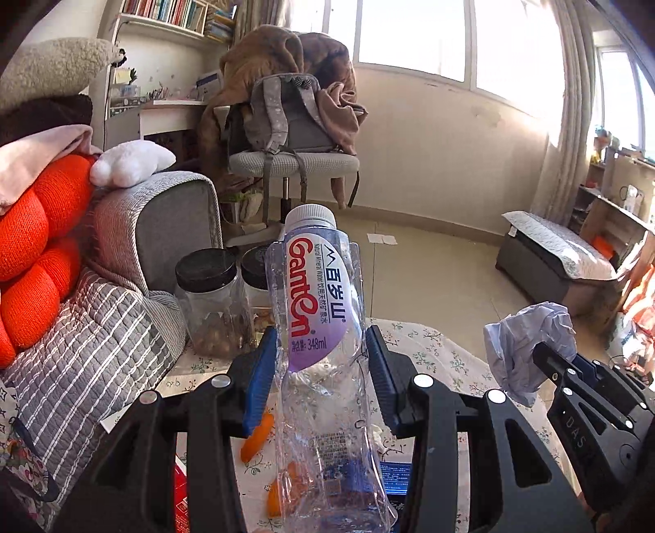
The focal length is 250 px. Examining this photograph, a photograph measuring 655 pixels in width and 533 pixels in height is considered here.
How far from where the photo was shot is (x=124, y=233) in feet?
0.849

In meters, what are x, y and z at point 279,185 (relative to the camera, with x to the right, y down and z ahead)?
(-0.291, -0.579, 1.611)

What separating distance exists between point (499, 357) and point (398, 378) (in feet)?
0.513

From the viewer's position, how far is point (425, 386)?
7.0cm

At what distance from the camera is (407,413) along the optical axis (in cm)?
6.4

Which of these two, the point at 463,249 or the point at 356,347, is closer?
the point at 356,347

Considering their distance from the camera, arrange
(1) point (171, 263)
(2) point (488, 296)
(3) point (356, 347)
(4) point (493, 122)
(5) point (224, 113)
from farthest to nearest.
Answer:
(4) point (493, 122) → (2) point (488, 296) → (5) point (224, 113) → (1) point (171, 263) → (3) point (356, 347)

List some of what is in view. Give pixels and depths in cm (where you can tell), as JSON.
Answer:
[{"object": "empty clear Ganten water bottle", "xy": [317, 311]}, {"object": "floral-cloth table", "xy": [433, 344], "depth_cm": 42.5}]

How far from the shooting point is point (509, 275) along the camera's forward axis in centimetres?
120.1

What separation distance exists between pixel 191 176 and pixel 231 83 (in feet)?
2.382

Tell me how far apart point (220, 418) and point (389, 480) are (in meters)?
0.241

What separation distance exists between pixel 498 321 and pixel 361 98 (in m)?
1.476

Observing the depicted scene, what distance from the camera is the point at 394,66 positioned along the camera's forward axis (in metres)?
1.158

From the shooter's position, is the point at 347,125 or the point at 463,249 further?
the point at 463,249

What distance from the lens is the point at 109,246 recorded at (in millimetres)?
276

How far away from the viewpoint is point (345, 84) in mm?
929

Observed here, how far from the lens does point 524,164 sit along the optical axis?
4.061 feet

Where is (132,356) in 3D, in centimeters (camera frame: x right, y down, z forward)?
(-25.8, 11.4, 25.6)
